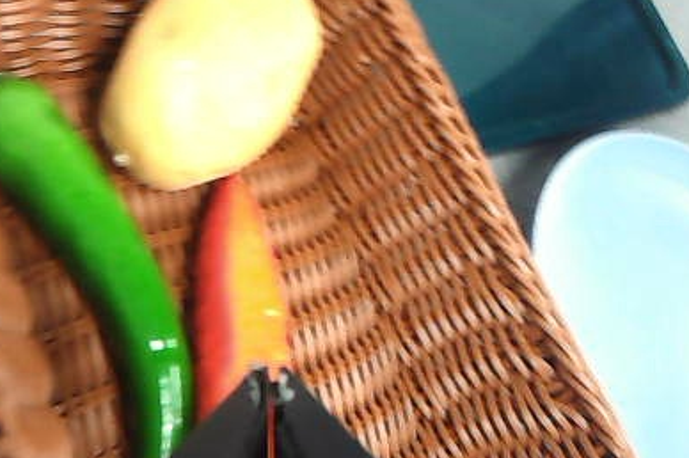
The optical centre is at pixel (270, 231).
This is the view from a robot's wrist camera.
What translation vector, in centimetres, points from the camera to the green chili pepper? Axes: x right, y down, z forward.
(-5.5, 0.5, 24.5)
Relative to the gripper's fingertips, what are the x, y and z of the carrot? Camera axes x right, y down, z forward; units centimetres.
(-0.9, -0.7, 12.8)
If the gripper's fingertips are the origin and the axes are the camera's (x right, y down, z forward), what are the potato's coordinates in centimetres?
(-1.8, -7.9, 12.0)
